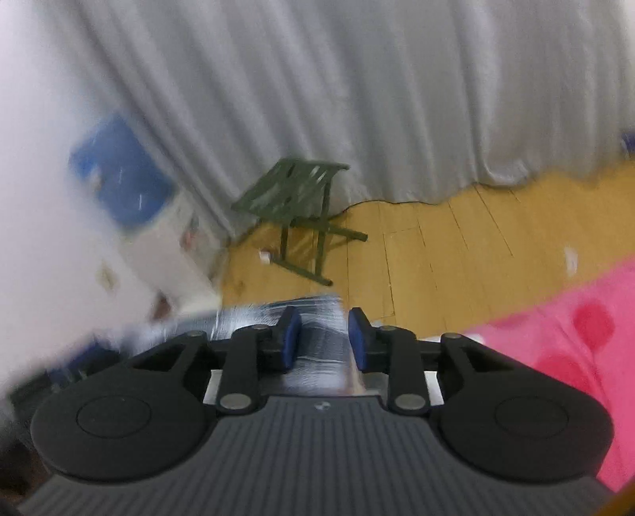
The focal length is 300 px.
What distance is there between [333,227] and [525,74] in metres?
0.894

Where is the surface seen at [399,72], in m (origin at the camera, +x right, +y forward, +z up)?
(0.235, 0.777, 0.537)

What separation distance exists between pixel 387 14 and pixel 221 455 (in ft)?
3.156

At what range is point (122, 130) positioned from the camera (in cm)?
89.8

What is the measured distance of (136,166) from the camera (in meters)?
0.991

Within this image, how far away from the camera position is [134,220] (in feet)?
3.559

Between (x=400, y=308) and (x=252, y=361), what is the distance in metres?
0.809

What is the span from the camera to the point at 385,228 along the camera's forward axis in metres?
1.082

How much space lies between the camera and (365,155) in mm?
1044

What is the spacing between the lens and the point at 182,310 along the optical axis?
1.175 m

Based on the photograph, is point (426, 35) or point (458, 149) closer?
point (426, 35)

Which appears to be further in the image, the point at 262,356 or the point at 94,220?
the point at 94,220

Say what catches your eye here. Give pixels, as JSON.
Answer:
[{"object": "garment", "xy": [313, 313]}, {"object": "pink bedding", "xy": [556, 349]}]

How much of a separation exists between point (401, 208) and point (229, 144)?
0.733m

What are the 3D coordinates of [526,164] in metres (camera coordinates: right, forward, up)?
(0.780, 0.907, 0.312)

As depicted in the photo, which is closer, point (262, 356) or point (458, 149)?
point (262, 356)

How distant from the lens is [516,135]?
841mm

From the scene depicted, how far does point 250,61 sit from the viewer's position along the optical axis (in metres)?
0.831
